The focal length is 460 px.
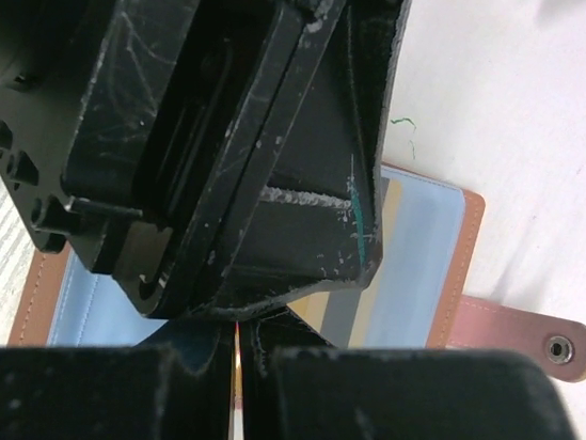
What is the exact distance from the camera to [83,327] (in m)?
0.149

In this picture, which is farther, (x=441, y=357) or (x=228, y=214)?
(x=228, y=214)

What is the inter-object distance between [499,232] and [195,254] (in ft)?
0.544

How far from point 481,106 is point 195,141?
0.527 ft

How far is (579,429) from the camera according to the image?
22.2 centimetres

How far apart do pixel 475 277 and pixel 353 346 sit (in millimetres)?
59

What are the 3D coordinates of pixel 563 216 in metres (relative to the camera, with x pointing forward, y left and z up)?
(0.211, -0.115, 0.002)

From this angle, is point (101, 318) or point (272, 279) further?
point (101, 318)

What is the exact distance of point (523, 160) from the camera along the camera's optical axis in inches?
7.98

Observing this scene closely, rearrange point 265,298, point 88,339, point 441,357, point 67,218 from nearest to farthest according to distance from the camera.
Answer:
1. point 441,357
2. point 67,218
3. point 265,298
4. point 88,339

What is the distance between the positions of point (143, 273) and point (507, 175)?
175mm

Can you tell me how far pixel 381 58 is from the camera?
0.298ft

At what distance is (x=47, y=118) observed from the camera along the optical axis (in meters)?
0.064

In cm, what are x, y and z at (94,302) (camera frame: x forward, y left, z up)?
(15.0, 6.7, -2.8)

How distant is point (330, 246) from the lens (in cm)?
11.8

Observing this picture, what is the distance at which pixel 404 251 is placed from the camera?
18.8cm

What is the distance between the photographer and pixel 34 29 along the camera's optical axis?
59 mm

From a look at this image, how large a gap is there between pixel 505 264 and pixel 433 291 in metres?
0.035

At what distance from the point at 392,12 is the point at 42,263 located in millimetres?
131

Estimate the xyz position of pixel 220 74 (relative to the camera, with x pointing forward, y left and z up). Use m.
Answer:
(0.065, 0.010, 0.021)

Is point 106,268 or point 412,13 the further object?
point 412,13

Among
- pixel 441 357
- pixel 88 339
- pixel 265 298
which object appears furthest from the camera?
pixel 88 339

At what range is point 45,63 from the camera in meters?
0.063
